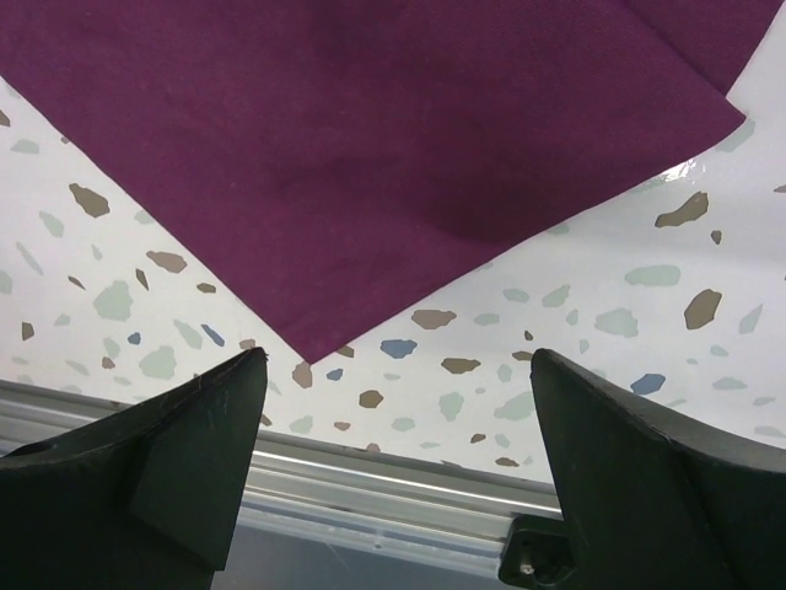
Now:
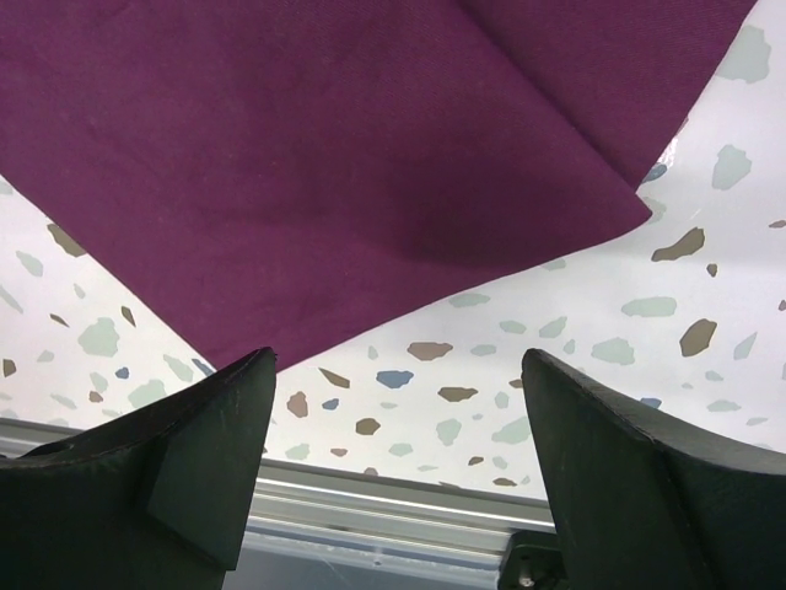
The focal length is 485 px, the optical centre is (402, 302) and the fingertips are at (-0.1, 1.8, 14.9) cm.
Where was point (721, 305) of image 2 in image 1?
[726, 275]
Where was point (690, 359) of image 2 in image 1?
[695, 332]
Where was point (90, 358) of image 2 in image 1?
[104, 322]
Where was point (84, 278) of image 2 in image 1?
[102, 239]
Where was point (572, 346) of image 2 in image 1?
[575, 316]
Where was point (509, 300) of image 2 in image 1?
[513, 267]
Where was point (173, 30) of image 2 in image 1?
out of view
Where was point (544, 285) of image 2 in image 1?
[548, 252]
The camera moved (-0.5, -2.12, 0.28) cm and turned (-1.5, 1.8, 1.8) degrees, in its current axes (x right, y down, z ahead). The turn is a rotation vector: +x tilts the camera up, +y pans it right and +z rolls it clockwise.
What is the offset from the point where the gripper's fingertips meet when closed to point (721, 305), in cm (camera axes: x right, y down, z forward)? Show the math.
Match in image 1: (726, 275)
Lens distortion: small
Corrected for the turn = (726, 275) rotated by (1.5, -1.8, -1.8) degrees = (704, 253)
Disparity in y = 253 - 305 = -52 px
Pixels from centre = 253 - 302 = -49 px
Depth = (focal length * move down - pixels from centre * move ahead) / disparity = (485 * (-2.12) - (-49) * 0.28) / (-52) = (-1028.2 - (-13.72)) / (-52) = -1014.48 / (-52) = 19.5 cm
Right of the camera ≈ 13.0 cm
Down from the camera ≈ 0.1 cm
From the fingertips = (right, down, depth) - fingertips = (13.0, 0.1, 19.5) - (-0.1, 1.8, 14.9) = (13.1, -1.7, 4.6) cm
Between the fingers? no
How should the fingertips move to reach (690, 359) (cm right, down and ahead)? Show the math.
Match in image 1: (695, 332)
Lens distortion: small
Corrected for the turn = (695, 332) rotated by (1.5, -1.8, -1.8) degrees = (675, 310)
Disparity in y = 310 - 359 = -49 px
Pixels from centre = 310 - 302 = 8 px
Depth = (focal length * move down - pixels from centre * move ahead) / disparity = (485 * (-2.12) - 8 * 0.28) / (-49) = (-1028.2 - 2.24) / (-49) = -1030.44 / (-49) = 21.0 cm
Right of the camera = (x - centre x) * depth / focal length = (690 - 402) * 21.0 / 485 = 12.5 cm
Down from the camera = (y - centre y) * depth / focal length = (359 - 302) * 21.0 / 485 = 2.5 cm
From the fingertips = (right, down, depth) - fingertips = (12.5, 2.5, 21.0) - (-0.1, 1.8, 14.9) = (12.6, 0.7, 6.1) cm
Between the fingers? no
